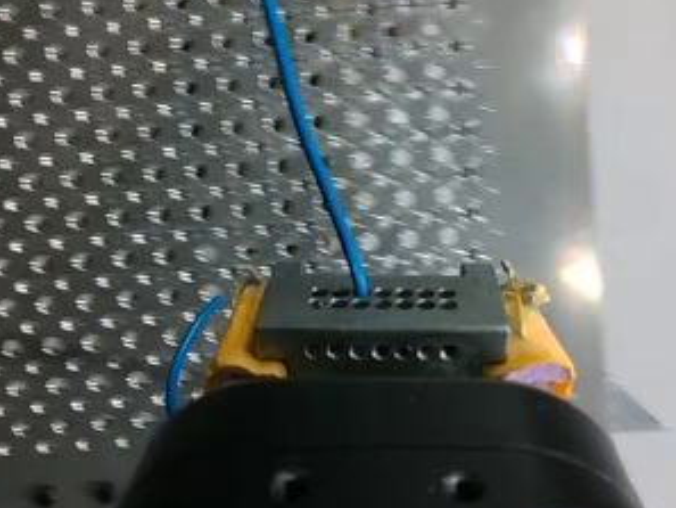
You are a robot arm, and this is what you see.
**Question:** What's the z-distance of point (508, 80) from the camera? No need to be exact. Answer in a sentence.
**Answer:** In this image, the depth of point (508, 80) is roughly 0.33 meters.

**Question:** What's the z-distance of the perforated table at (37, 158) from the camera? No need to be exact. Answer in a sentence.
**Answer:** In this image, the depth of the perforated table at (37, 158) is roughly 0.34 meters.

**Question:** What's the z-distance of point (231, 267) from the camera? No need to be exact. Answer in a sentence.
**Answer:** In this image, the depth of point (231, 267) is roughly 0.34 meters.

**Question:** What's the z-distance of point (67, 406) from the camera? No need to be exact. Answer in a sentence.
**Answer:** In this image, the depth of point (67, 406) is roughly 0.35 meters.

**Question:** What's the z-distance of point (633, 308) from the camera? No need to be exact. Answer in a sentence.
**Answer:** In this image, the depth of point (633, 308) is roughly 0.34 meters.

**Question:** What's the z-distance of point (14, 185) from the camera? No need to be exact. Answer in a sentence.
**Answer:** In this image, the depth of point (14, 185) is roughly 0.34 meters.

